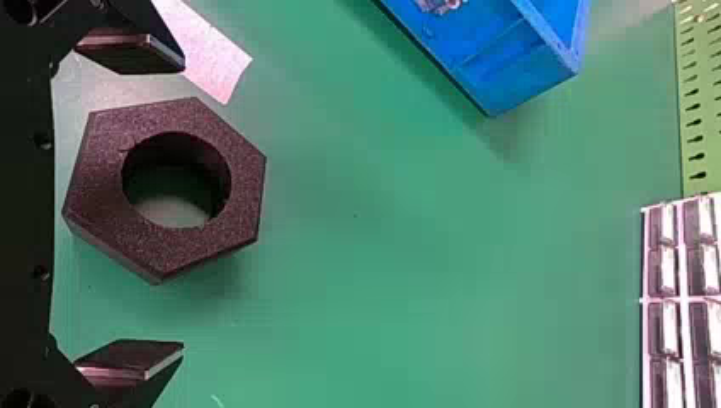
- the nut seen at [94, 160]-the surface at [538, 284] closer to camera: the nut seen at [94, 160]
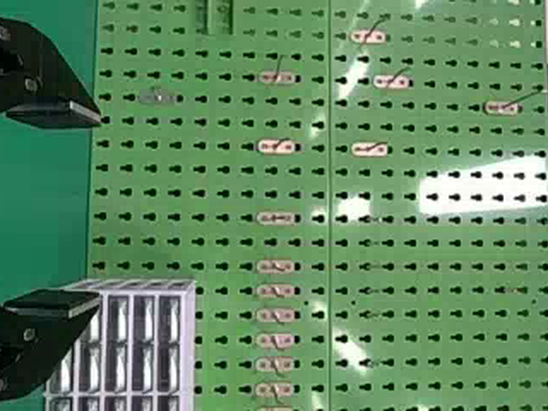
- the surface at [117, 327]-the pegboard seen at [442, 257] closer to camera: the surface at [117, 327]
